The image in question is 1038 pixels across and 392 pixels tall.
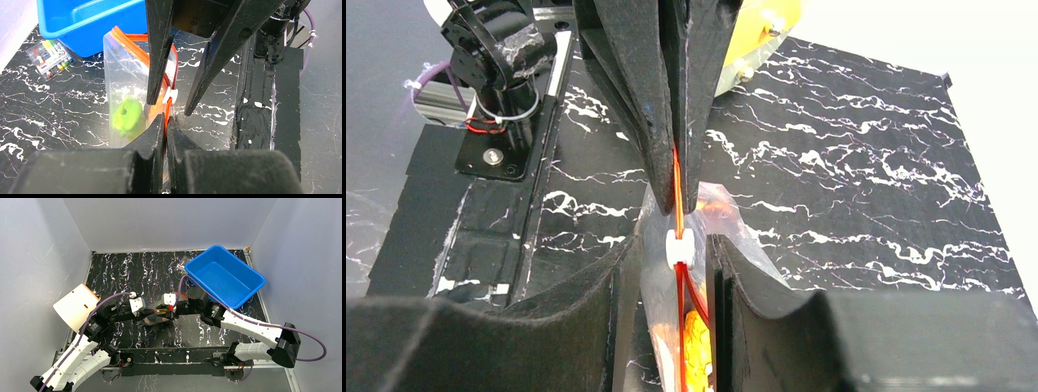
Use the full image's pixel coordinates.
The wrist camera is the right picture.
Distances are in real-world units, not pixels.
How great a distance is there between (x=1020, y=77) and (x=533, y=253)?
809 millimetres

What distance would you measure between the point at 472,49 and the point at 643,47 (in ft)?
0.87

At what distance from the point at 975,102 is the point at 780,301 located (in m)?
0.81

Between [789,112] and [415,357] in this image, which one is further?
[789,112]

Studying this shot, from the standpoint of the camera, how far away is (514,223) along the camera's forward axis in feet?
1.21

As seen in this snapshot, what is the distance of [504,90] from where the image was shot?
355 mm

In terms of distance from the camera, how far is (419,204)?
348 millimetres

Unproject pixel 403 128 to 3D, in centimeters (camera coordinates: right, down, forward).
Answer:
(-31.1, -7.6, 37.5)

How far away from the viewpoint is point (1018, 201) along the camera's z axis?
578 mm

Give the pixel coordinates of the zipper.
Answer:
(678, 210)

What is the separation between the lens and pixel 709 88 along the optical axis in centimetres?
12.3

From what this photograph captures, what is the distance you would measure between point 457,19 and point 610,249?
0.28 meters

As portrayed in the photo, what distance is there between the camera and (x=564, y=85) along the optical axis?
45.3 cm

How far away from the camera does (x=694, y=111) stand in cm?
12.5

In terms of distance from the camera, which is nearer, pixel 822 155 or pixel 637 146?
pixel 637 146

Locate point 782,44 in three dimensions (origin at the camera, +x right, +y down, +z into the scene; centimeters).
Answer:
(15.6, -27.0, 61.4)

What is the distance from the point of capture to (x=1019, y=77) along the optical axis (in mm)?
605
